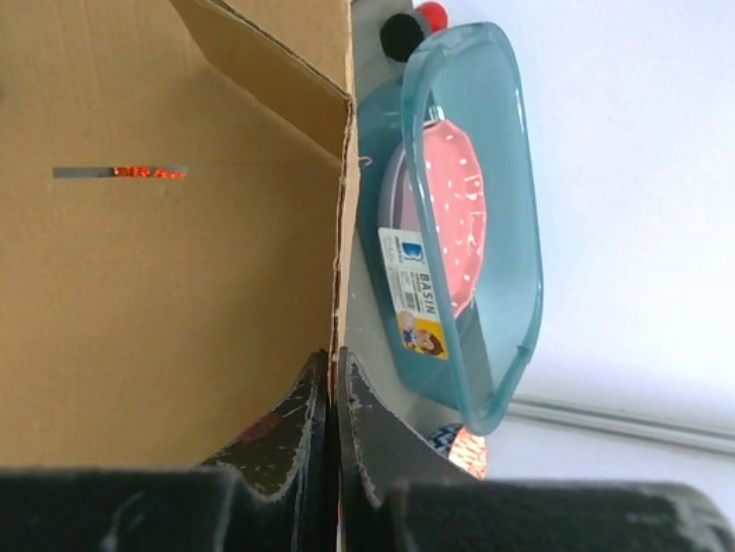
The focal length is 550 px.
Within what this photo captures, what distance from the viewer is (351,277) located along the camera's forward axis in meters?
0.47

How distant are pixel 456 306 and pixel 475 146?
174mm

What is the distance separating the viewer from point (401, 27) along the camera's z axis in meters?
0.48

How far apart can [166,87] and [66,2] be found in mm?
49

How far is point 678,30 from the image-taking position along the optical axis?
0.48 meters

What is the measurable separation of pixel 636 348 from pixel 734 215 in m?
0.20

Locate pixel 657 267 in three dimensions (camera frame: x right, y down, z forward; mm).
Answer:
(319, -9, 610)

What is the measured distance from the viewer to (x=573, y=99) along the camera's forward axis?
556 mm

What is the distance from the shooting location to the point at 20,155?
7.58 inches

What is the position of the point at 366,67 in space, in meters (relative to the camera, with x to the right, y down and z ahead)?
(-0.001, -0.180, 0.477)

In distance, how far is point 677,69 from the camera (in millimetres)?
498

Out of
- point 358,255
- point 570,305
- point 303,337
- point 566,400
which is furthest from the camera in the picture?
point 566,400

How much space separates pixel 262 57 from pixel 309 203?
0.04 metres

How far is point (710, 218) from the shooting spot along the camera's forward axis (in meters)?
0.56

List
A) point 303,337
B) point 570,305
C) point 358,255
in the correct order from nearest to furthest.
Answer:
point 303,337, point 358,255, point 570,305

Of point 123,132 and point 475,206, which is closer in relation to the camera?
point 123,132

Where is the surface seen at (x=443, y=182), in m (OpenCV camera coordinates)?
(0.077, -0.095, 0.561)

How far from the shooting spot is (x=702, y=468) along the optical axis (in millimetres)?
667

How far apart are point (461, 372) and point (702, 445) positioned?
416 millimetres

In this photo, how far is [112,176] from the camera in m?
0.19

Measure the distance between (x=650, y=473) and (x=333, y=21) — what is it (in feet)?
2.32

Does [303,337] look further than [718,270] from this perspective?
No
